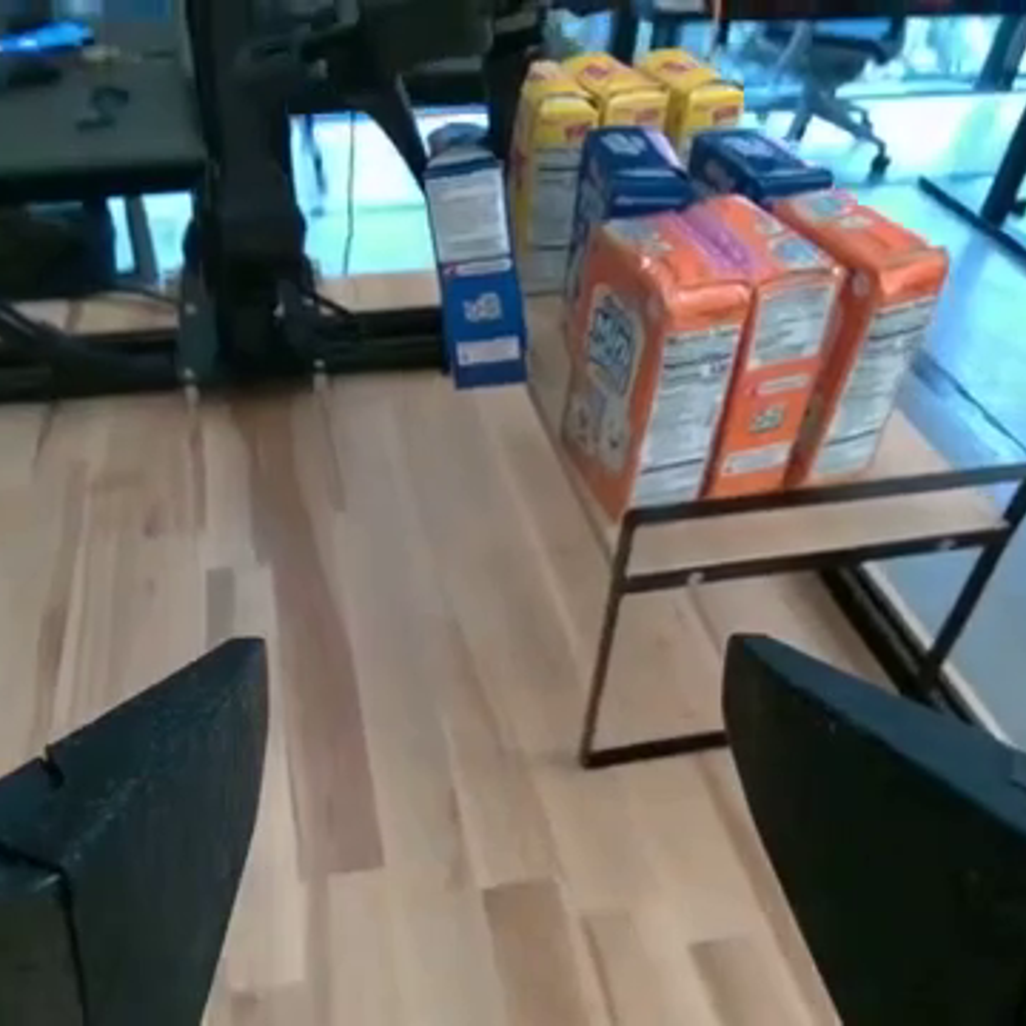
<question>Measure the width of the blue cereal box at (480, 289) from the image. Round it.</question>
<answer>4 cm</answer>
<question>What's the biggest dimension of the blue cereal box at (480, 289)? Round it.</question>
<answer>13 cm</answer>
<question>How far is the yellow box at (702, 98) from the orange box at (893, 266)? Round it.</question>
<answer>22 cm</answer>
